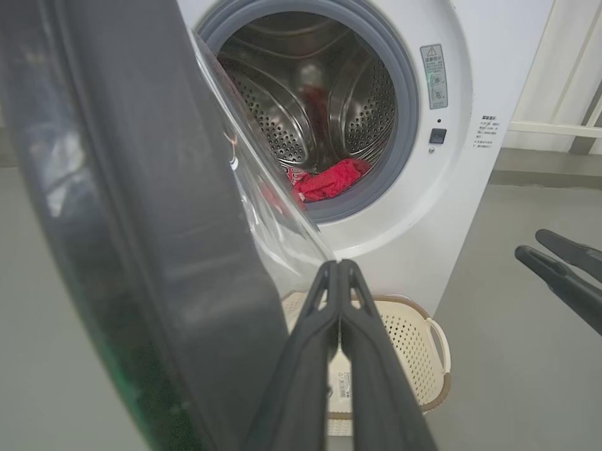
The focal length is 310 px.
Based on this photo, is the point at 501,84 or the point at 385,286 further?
the point at 385,286

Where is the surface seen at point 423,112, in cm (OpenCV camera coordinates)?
(17.7, -16.4, 42.7)

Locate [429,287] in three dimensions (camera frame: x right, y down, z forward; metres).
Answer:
(0.273, 0.132, 0.609)

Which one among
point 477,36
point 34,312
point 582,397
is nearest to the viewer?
point 477,36

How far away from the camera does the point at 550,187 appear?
4.217 feet

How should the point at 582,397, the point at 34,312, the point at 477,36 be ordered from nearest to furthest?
the point at 477,36 < the point at 582,397 < the point at 34,312

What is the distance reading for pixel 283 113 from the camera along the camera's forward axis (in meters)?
0.81

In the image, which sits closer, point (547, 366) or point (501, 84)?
point (501, 84)

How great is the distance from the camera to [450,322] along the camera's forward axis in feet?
2.35

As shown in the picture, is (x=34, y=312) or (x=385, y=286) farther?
(x=34, y=312)

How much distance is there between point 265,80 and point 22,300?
2.779 feet

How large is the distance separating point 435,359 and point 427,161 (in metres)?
0.35

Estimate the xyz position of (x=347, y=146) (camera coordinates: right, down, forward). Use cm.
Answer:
(12.8, -21.1, 82.1)

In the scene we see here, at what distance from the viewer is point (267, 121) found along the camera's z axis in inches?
32.45

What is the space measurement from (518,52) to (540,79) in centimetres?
122.1

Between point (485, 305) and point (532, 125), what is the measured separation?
3.398 feet

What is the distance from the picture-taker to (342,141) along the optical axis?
81.5 centimetres

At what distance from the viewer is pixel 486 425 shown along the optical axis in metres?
0.52

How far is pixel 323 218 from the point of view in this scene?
54.5cm

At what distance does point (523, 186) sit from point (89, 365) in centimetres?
168.9

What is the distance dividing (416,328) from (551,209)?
39.88 inches

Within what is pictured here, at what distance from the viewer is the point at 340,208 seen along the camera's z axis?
0.53 meters

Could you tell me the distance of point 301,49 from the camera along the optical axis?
0.71 m
